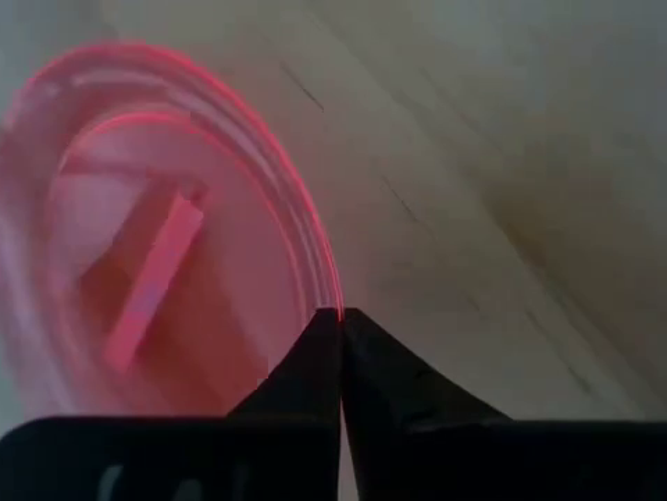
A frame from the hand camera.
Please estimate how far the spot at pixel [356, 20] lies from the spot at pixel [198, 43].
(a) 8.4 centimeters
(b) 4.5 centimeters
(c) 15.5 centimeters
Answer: b
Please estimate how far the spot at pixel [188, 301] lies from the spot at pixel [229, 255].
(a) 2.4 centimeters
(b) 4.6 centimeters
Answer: a
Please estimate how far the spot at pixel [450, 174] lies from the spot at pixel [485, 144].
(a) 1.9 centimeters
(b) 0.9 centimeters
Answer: b
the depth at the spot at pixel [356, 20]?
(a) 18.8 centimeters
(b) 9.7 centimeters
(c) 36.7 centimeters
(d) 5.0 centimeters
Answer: b
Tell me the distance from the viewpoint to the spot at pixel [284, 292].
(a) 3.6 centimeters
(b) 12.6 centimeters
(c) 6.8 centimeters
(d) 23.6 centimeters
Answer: b
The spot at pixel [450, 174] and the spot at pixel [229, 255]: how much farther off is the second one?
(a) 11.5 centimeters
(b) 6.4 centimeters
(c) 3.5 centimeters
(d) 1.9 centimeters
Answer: c
